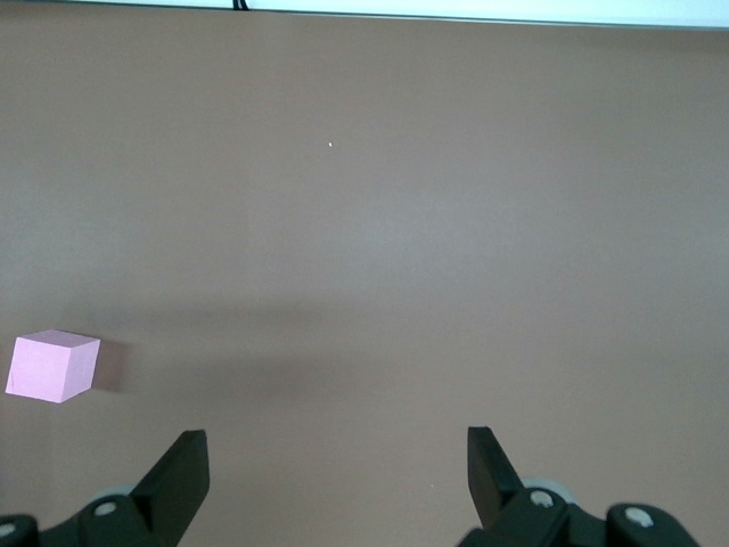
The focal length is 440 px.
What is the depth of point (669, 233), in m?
0.570
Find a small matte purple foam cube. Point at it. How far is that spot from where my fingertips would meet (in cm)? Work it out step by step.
Where the fingertips would meet: pixel (338, 435), depth ~ 16.4 cm
Small matte purple foam cube: pixel (54, 361), depth ~ 48.2 cm
Forward = object depth - fingertip depth = 48.2 - 16.4 = 31.8 cm
Right of the fingertips ~ -33.5 cm
Down from the fingertips ~ 3.6 cm
Total distance = sqrt(forward**2 + right**2 + down**2) = sqrt(31.8**2 + (-33.5)**2 + 3.6**2) = 46.3 cm
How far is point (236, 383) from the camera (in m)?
0.549
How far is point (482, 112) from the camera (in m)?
0.557
